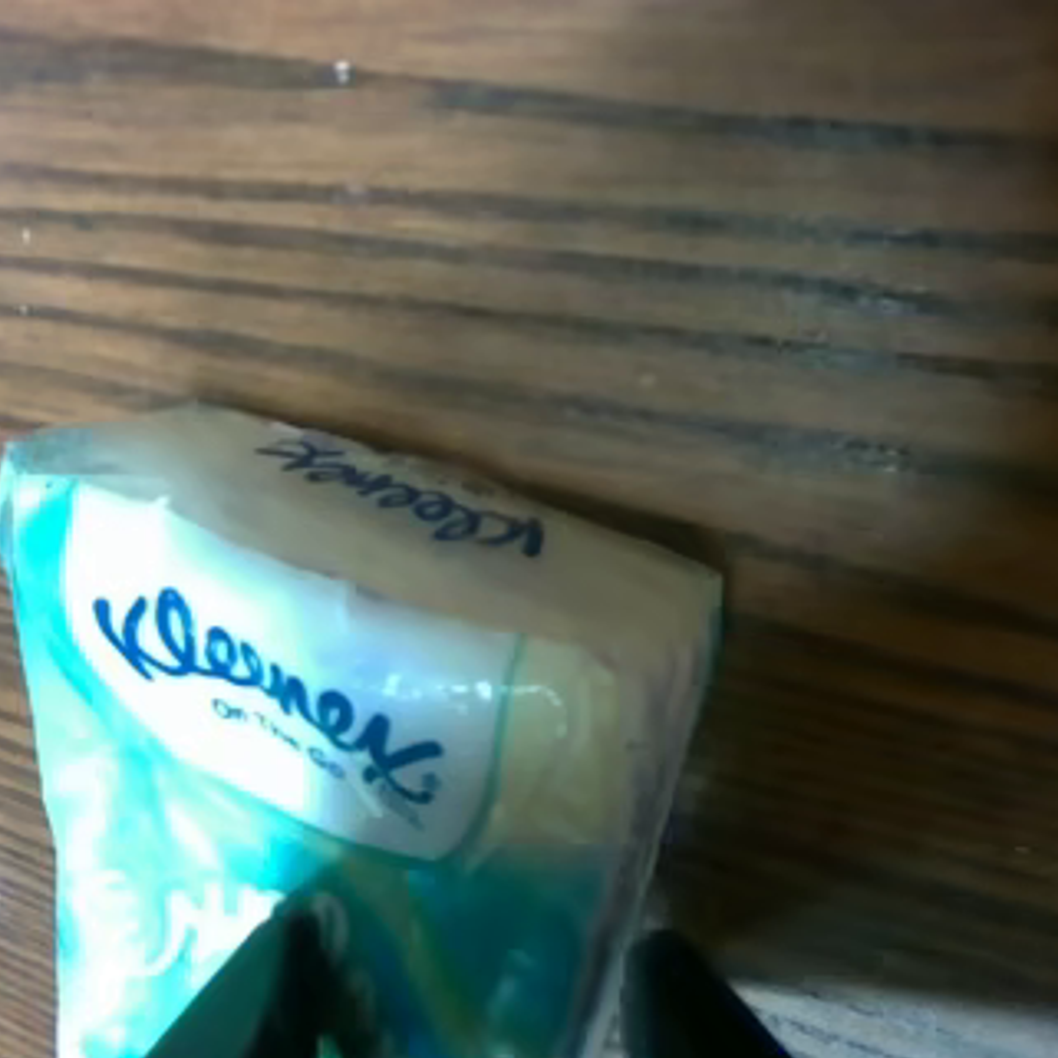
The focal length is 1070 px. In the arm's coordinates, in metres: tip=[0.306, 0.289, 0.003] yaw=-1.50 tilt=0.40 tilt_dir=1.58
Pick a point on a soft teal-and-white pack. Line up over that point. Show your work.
Soft teal-and-white pack: pixel (364, 664)
Going straight down, the gripper lands at: (502, 979)
Gap right in the picture ≈ -0.006 m
Gap up in the picture ≈ 0.034 m
Picture right, in the arm's axes = (cos(yaw), sin(yaw)) = (cos(-1.50), sin(-1.50)) = (0.071, -0.997)
Picture up, in the arm's axes = (-sin(yaw), cos(yaw)) = (0.997, 0.071)
Move = gap right × picture right + gap up × picture up = -0.006 × (0.071, -0.997) + 0.034 × (0.997, 0.071) = (0.033, 0.008) m
New position = tip + move = (0.306, 0.289) + (0.033, 0.008) = (0.339, 0.297) m
Length of the move = √(0.033² + 0.008²) = 0.034 m
Lined up before the move (within 0.02 m)? 0.034 ≥ 0.02, so no
